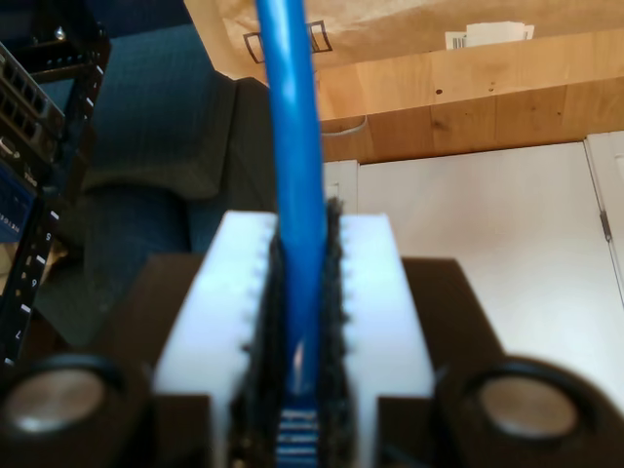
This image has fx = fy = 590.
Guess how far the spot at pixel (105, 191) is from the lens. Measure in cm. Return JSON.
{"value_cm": 120}
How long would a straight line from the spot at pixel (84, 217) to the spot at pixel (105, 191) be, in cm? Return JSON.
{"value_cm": 7}
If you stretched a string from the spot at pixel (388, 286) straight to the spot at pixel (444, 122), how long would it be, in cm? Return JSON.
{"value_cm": 223}
